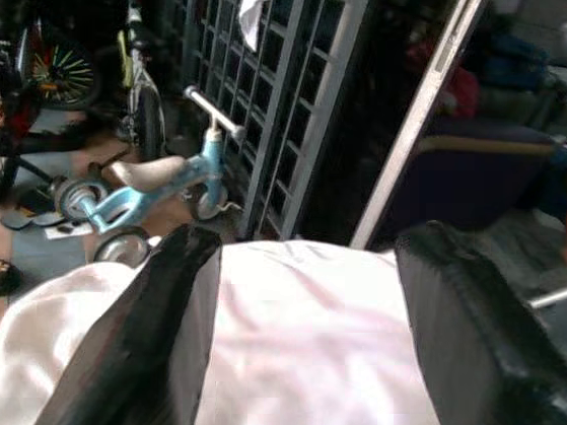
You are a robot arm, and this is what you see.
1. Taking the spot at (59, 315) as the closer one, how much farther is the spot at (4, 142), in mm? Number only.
940
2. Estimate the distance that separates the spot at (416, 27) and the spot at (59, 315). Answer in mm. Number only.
931
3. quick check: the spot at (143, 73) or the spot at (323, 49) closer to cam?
spot at (323, 49)
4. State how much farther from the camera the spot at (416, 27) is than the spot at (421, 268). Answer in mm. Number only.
834
